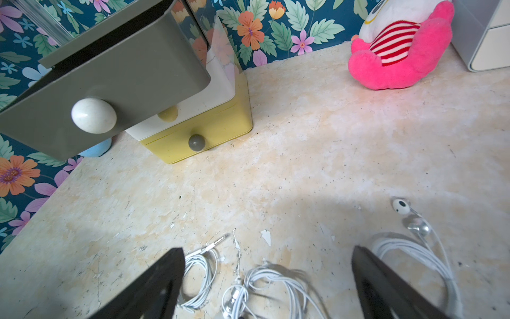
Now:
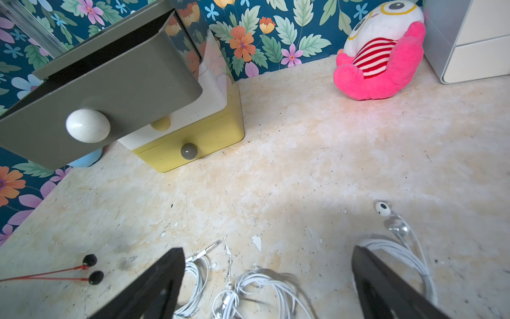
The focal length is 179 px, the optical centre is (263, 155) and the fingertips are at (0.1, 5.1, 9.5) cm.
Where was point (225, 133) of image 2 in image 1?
[233, 124]
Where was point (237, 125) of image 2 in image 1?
[245, 116]
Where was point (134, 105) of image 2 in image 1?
[140, 95]
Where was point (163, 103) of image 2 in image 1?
[170, 93]
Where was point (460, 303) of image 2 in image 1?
[487, 310]
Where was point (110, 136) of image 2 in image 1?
[117, 126]
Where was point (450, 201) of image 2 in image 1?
[476, 200]
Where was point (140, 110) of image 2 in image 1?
[147, 100]
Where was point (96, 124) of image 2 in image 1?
[102, 114]
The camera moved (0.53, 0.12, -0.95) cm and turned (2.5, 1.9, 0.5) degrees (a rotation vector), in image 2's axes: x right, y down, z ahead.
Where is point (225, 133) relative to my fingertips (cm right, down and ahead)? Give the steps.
Same point in image 1: (233, 124)
Lens distortion: small
Without the rotation = (233, 124) rotated by (-2.5, -1.9, -0.5) degrees = (227, 132)
Disparity in x = 227 - 225 = 2 px, too small to triangulate
Estimated depth ≈ 33.2 cm
Right of the camera ≈ -7.0 cm
Down from the camera ≈ -3.8 cm
Offset = (right, down, depth) - fingertips = (-7.0, -3.8, 33.2) - (0.1, 5.1, 9.5) = (-7.1, -8.9, 23.7) cm
If I closed now, would that point be between the fingertips? no
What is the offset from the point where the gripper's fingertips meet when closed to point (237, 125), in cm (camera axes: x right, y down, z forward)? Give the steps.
Same point in image 1: (245, 116)
Lens distortion: small
Without the rotation = (245, 116) rotated by (-2.5, -1.9, -0.5) degrees = (239, 124)
Disparity in x = 239 - 237 = 2 px, too small to triangulate
Estimated depth ≈ 33.3 cm
Right of the camera ≈ -4.7 cm
Down from the camera ≈ -5.2 cm
Offset = (right, down, depth) - fingertips = (-4.7, -5.2, 33.3) - (0.1, 5.1, 9.5) = (-4.8, -10.3, 23.8) cm
If I closed now, would that point be between the fingertips? no
